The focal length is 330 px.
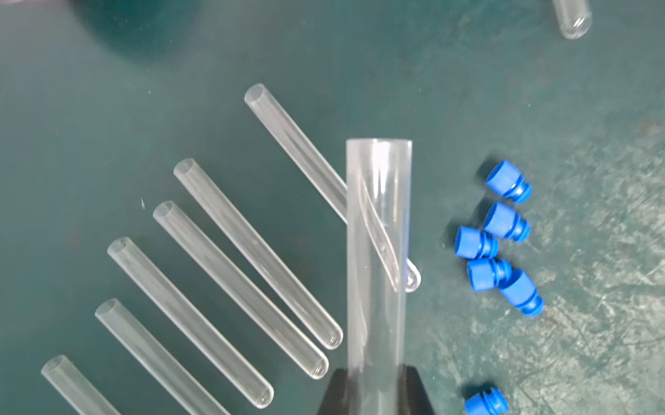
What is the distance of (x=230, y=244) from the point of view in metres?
0.230

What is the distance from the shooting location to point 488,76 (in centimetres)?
17.1

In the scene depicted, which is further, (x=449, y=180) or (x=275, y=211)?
(x=275, y=211)

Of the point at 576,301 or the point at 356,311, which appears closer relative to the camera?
the point at 356,311

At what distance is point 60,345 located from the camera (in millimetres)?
288

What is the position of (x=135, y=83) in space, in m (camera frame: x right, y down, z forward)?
(-0.137, -0.083, 0.258)

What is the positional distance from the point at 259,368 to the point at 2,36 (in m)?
0.324

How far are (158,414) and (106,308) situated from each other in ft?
0.266

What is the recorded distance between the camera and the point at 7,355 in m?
0.310

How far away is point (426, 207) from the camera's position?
18.4 centimetres

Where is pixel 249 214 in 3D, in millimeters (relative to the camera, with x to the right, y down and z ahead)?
(-52, 4, 225)

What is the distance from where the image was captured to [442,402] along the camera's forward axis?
0.597 ft

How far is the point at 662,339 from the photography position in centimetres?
14.3

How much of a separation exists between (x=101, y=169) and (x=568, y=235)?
31.3 centimetres

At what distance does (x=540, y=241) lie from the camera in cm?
16.2

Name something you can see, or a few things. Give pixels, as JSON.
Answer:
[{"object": "test tube", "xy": [379, 251]}]

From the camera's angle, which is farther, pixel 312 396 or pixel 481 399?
pixel 312 396

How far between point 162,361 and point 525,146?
0.270 m
